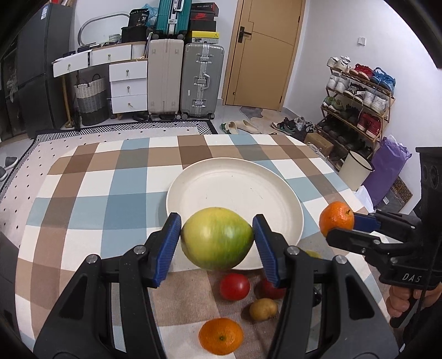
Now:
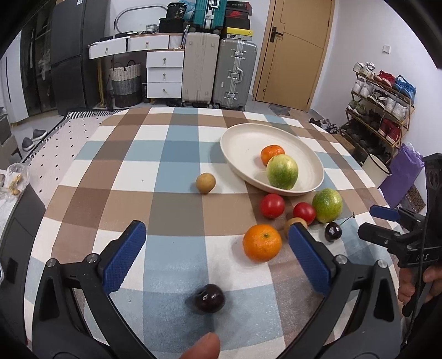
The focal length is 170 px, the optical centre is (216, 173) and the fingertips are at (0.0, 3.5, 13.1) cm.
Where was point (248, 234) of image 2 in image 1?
[201, 335]
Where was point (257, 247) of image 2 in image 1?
[212, 349]
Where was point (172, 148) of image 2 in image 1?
[116, 205]
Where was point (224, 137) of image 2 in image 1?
[174, 187]
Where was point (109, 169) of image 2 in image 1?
[56, 243]
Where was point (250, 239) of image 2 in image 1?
[204, 340]
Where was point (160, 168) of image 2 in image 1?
[103, 240]
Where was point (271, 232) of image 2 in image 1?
[229, 331]
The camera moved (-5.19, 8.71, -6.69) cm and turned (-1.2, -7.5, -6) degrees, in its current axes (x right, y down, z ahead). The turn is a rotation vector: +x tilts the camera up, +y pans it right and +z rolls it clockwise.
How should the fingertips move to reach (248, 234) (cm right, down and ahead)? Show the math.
In image 1: (201, 335)
Lens distortion: too large to triangulate
Depth ≈ 18.3 cm
Right of the camera ≈ 3.6 cm
Down from the camera ≈ 7.0 cm
From the fingertips = (right, down, depth) - fingertips = (3.6, 7.0, 18.3) - (0.0, 3.5, 13.1) = (3.6, 3.5, 5.2) cm
Would the fingertips close on that exact spot? no
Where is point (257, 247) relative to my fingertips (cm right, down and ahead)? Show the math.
In image 1: (212, 349)
Lens distortion: too large to triangulate
Depth ≈ 16.8 cm
Right of the camera ≈ 4.4 cm
Down from the camera ≈ 8.1 cm
From the fingertips = (right, down, depth) - fingertips = (4.4, 8.1, 16.8) - (0.0, 3.5, 13.1) = (4.4, 4.6, 3.7) cm
Would the fingertips close on that exact spot? no
